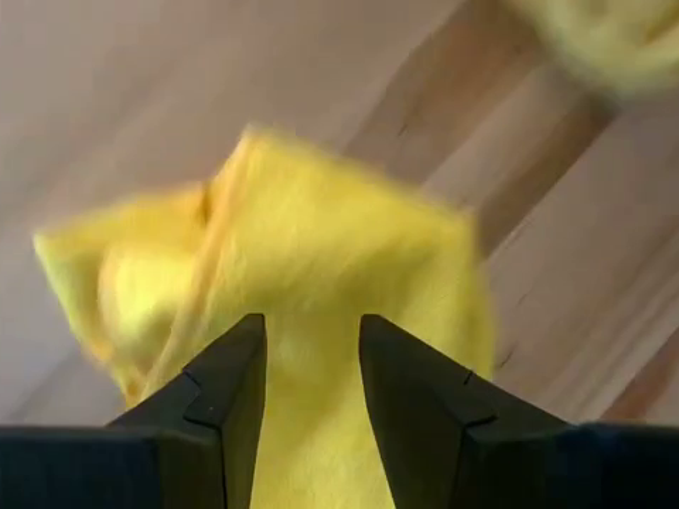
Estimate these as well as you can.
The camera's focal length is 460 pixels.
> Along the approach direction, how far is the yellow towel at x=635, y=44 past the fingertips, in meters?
Looks like 0.102 m.
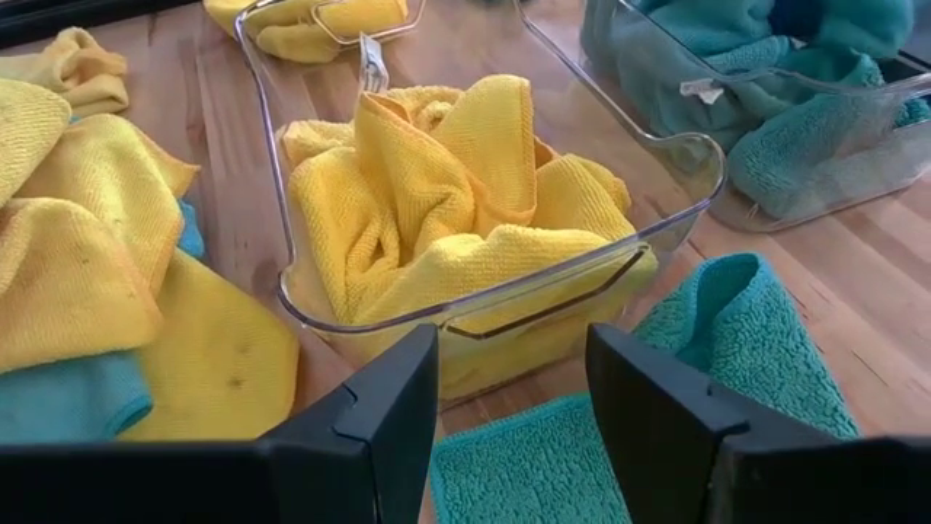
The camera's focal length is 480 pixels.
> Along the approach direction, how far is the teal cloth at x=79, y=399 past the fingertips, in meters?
Looks like 0.091 m.
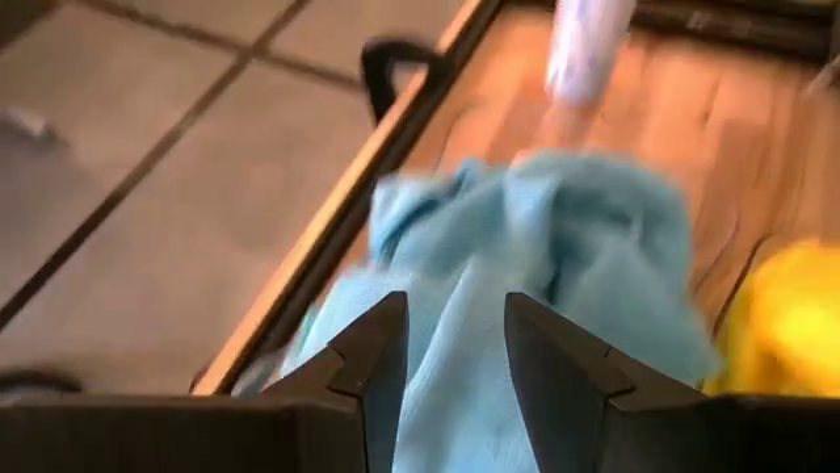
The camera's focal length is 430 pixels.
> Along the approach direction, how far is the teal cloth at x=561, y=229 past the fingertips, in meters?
Looks like 0.099 m.
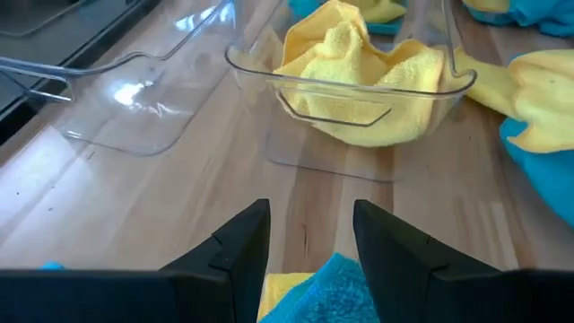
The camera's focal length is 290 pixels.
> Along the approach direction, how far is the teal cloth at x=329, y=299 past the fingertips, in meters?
Looks like 0.012 m.
